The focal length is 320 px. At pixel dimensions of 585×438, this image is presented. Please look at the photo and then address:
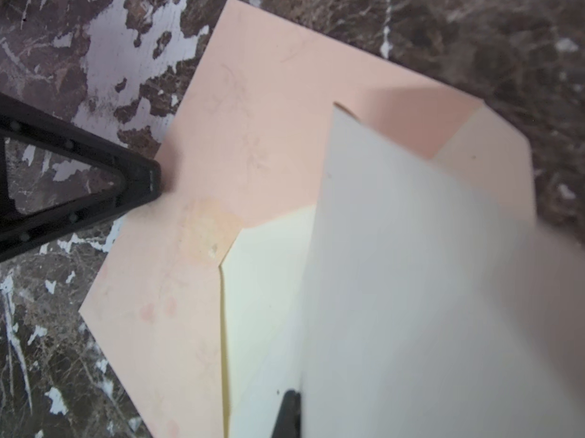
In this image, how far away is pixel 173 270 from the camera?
0.138m

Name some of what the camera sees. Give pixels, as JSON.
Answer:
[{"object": "thin cream rectangular paper letter", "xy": [412, 236]}]

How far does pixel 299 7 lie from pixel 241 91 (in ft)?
0.124

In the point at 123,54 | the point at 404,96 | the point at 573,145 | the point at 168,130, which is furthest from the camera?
the point at 123,54

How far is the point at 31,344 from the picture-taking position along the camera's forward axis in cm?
18.9

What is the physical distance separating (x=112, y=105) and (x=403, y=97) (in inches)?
6.04

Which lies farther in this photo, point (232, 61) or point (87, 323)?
point (87, 323)

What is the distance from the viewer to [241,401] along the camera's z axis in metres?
0.117

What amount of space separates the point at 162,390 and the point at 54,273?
100mm

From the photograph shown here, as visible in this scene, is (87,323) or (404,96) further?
(87,323)

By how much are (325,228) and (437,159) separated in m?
0.039

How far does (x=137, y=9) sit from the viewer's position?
6.65 inches

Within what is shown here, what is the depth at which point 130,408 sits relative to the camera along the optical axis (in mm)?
145

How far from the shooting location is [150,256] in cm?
14.6

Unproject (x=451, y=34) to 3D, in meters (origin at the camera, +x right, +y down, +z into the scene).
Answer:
(0.048, -0.053, 0.093)

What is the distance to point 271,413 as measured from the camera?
0.364 feet

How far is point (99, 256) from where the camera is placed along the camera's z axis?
165 mm

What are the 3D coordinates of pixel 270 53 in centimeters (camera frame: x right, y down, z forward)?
(-0.8, -6.2, 12.4)
